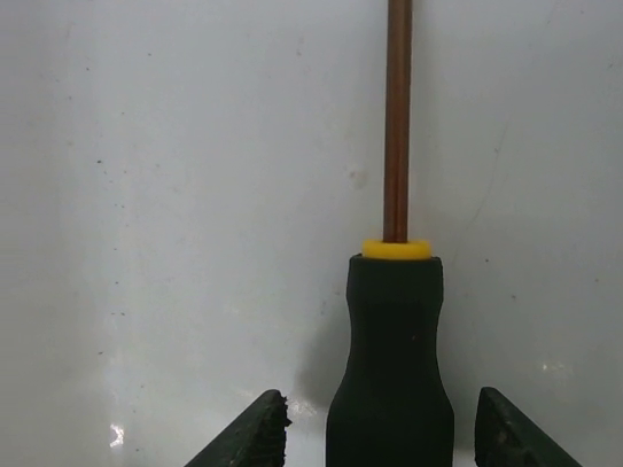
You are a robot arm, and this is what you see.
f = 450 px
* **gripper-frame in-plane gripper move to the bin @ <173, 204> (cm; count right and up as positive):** [-4.9, 3.6]
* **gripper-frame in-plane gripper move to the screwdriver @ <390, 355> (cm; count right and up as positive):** [0.2, 2.0]
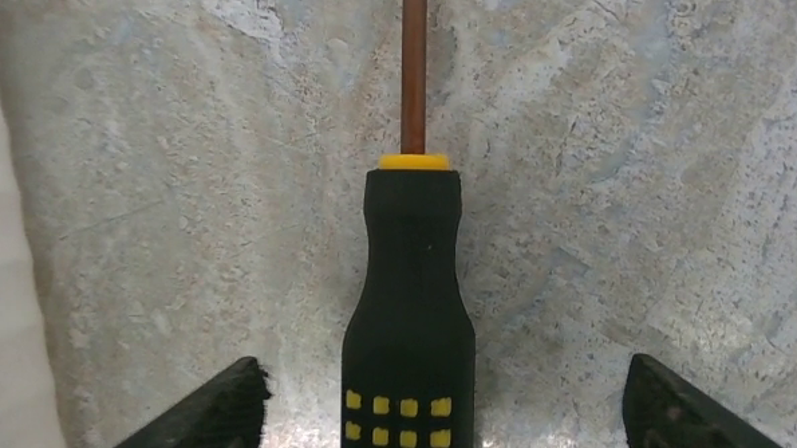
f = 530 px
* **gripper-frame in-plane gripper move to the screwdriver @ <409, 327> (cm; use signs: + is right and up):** [-0.6, 1.2]
